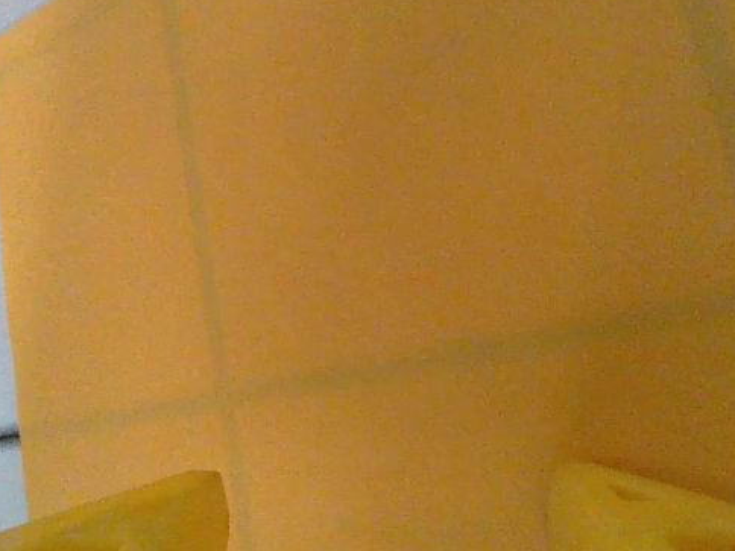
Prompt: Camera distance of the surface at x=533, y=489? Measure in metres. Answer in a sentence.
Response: It's about 0.095 m away.

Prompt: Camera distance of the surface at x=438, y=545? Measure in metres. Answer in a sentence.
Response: It's about 0.102 m away.

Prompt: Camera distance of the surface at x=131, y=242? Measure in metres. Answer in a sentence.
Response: It's about 0.141 m away.

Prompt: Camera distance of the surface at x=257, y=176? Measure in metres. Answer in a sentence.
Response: It's about 0.124 m away.

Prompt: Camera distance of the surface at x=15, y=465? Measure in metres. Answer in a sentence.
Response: It's about 0.158 m away.

